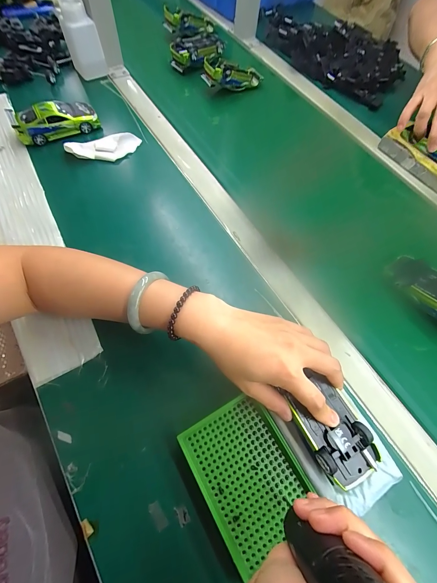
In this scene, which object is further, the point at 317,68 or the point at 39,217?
the point at 317,68

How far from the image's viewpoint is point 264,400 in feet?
0.776

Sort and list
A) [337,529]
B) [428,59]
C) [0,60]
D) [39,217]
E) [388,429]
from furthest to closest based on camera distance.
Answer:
[0,60] → [428,59] → [39,217] → [388,429] → [337,529]

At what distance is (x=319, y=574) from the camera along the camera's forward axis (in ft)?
0.461

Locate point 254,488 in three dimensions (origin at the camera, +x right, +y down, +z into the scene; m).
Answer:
(0.034, 0.189, 0.246)

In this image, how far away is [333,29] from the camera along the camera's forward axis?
0.592 metres

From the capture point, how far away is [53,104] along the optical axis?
1.375 ft

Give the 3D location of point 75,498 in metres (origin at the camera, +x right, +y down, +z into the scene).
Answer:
(-0.135, 0.196, 0.242)

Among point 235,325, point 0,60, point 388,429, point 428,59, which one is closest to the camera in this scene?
point 235,325

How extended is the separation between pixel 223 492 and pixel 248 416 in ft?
0.232

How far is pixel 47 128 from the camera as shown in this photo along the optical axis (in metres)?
0.413

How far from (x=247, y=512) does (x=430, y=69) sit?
683mm

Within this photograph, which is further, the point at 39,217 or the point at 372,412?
the point at 39,217

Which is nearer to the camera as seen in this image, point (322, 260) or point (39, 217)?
point (39, 217)

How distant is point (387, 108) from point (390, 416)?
0.617 metres

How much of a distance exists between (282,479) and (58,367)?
0.265 metres

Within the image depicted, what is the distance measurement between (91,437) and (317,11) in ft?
3.937

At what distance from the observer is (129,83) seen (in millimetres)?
519

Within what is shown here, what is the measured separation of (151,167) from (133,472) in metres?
0.429

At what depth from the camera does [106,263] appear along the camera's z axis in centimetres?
26.9

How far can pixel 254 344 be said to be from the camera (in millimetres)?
221

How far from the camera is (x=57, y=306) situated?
269mm

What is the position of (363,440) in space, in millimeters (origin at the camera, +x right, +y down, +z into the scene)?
(136, 140, 240)
